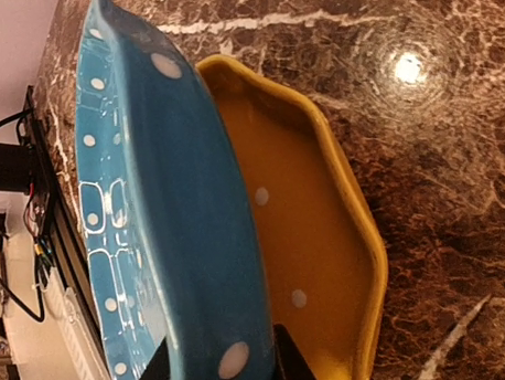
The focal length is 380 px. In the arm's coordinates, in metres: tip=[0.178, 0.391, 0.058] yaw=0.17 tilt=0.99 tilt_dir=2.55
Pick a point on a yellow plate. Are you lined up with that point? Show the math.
Yellow plate: pixel (323, 252)
Where the gripper would land if it went straight down: (317, 311)
Error right in the image: about 0.002 m
Error up in the image: about 0.021 m
Image right, in the arm's axes = (cos(yaw), sin(yaw)) = (cos(0.17), sin(0.17)) = (0.986, 0.169)
Image up, in the arm's axes = (-sin(yaw), cos(yaw)) = (-0.169, 0.986)
Move = error right * image right + error up * image up = 0.002 * (0.986, 0.169) + 0.021 * (-0.169, 0.986) = (-0.002, 0.021) m
New position = tip + move = (0.178, 0.391) + (-0.002, 0.021) = (0.176, 0.412) m
Length of the move = sqrt((-0.002)^2 + 0.021^2) = 0.021 m
Lined up (within 0.02 m)? 0.021 >= 0.02, so no
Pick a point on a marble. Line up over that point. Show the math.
Marble: pixel (421, 7)
Where the gripper would land if it went straight down: (317, 311)
Error right in the image: about 0.044 m
Error up in the image: about 0.100 m
Image right, in the arm's axes = (cos(yaw), sin(yaw)) = (cos(0.17), sin(0.17)) = (0.986, 0.169)
Image up, in the arm's axes = (-sin(yaw), cos(yaw)) = (-0.169, 0.986)
Move = error right * image right + error up * image up = 0.044 * (0.986, 0.169) + 0.100 * (-0.169, 0.986) = (0.026, 0.106) m
New position = tip + move = (0.178, 0.391) + (0.026, 0.106) = (0.204, 0.497) m
Length of the move = sqrt(0.026^2 + 0.106^2) = 0.109 m
Already lined up (within 0.02 m)? 0.109 >= 0.02, so no
